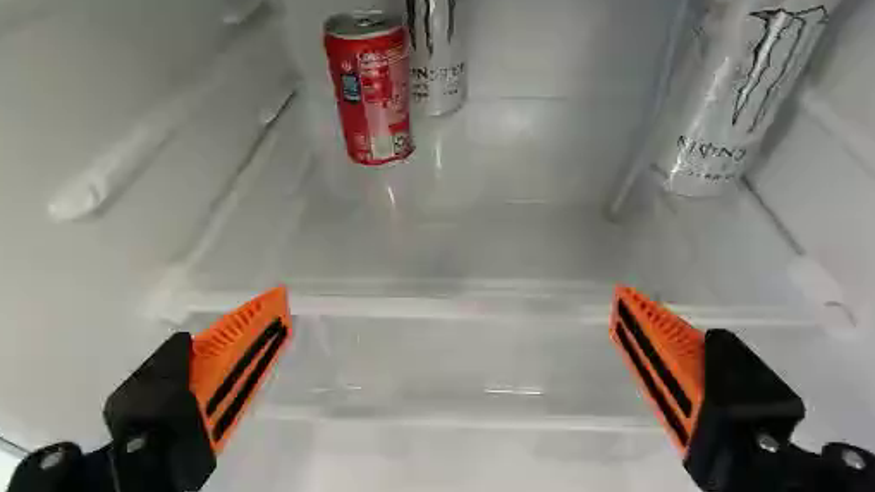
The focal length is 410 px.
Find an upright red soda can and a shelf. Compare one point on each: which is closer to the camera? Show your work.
Upright red soda can: at (370, 88), depth: about 27.7 cm
Shelf: at (482, 179), depth: about 49.7 cm
Compare the depths: 27.7 < 49.7
Answer: upright red soda can
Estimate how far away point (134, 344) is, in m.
0.225
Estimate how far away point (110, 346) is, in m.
0.209
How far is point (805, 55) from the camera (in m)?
0.219
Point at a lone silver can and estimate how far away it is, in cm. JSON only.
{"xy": [752, 62], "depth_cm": 22.1}
